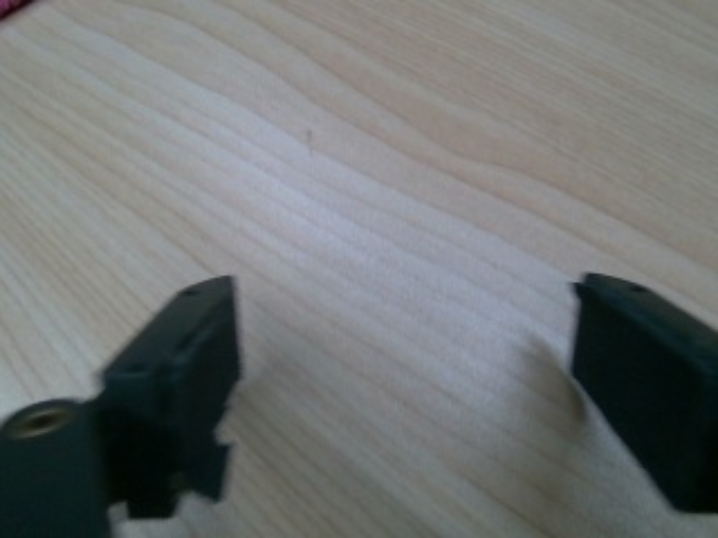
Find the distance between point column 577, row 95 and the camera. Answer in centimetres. 14.7 cm
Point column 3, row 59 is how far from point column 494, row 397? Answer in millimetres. 179 mm
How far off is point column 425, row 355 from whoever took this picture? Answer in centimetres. 11.0 cm
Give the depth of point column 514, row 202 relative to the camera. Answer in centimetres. 12.9 cm
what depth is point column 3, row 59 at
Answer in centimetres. 15.6 cm
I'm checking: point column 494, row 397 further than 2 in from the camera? Yes
